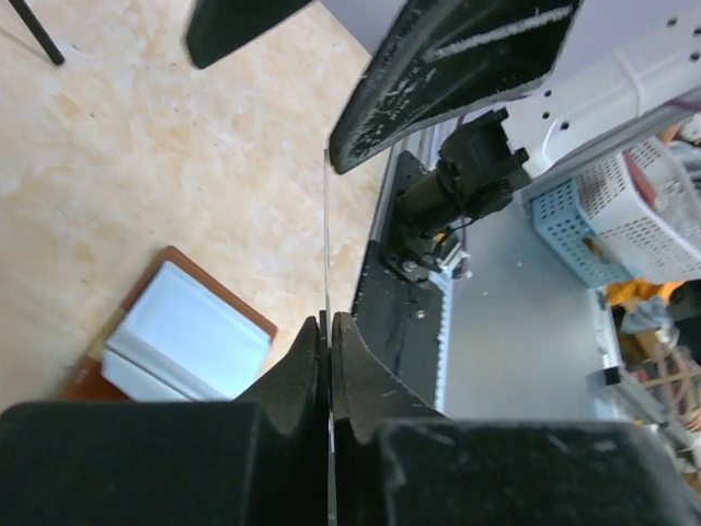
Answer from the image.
quick q: the surface at (585, 127) under 0.2 meters from the cam? No
Please identify which of the surface at (490, 336) and the card holder at (177, 334) is nearest the camera. The card holder at (177, 334)
Can you estimate how far the card holder at (177, 334) is from the surface at (112, 224)? 0.09 meters
